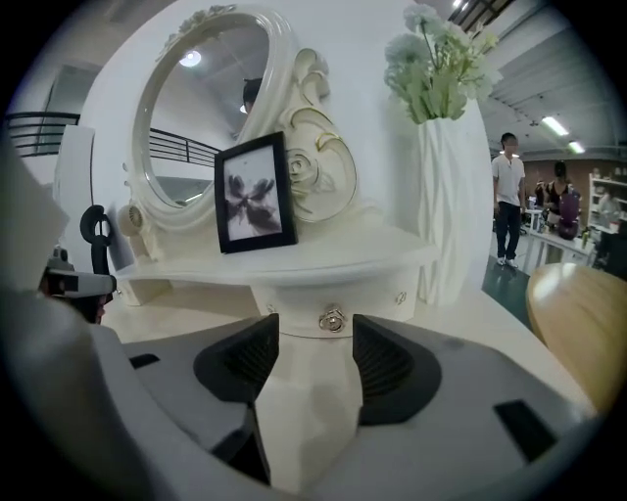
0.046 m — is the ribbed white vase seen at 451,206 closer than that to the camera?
no
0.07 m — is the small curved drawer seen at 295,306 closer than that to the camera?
no
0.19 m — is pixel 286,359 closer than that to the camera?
yes
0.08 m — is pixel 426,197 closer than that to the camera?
no
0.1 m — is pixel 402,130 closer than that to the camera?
no
